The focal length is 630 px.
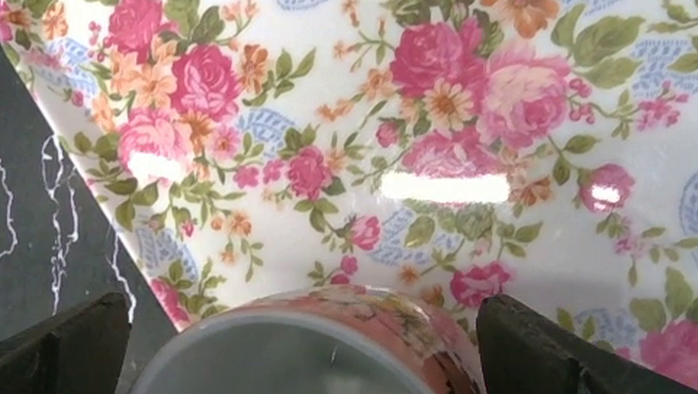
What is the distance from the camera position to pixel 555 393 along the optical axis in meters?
0.10

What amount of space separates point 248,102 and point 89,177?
0.07 metres

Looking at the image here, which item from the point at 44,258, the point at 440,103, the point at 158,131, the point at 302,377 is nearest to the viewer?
the point at 302,377

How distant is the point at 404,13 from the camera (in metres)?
0.22

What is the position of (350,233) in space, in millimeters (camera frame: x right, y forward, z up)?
(0, 223, -13)

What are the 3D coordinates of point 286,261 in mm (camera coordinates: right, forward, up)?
(-23, 230, -24)

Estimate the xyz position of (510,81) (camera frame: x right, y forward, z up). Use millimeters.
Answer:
(52, 207, 37)

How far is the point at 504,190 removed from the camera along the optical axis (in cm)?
20.7

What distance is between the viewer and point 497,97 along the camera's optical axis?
20.8 cm

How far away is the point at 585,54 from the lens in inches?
7.88

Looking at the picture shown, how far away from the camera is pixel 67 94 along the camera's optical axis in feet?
0.84

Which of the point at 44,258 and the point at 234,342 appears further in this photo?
the point at 44,258

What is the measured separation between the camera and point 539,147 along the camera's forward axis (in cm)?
20.4

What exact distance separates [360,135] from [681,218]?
0.10 meters

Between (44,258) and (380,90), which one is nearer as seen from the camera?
(380,90)

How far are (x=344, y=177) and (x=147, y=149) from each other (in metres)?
0.08

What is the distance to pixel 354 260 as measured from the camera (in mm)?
222

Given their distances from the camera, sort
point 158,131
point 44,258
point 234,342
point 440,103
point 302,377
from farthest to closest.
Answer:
1. point 44,258
2. point 158,131
3. point 440,103
4. point 302,377
5. point 234,342

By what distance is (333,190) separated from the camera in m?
0.23

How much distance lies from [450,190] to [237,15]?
103mm

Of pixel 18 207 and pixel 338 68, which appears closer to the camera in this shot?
pixel 338 68

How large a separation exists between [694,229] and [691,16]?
0.06 meters
